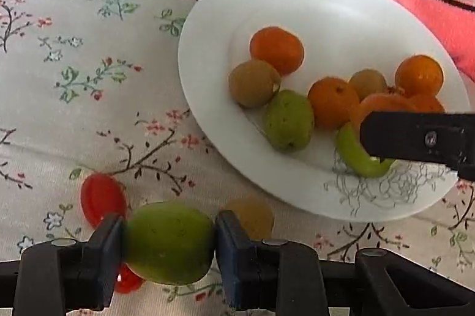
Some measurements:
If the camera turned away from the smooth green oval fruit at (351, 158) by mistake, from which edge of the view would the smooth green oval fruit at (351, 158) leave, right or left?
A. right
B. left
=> A
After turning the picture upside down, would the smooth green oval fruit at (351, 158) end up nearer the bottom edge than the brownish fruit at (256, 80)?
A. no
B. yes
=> A
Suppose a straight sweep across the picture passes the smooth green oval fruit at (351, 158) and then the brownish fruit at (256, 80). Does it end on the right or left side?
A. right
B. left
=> B
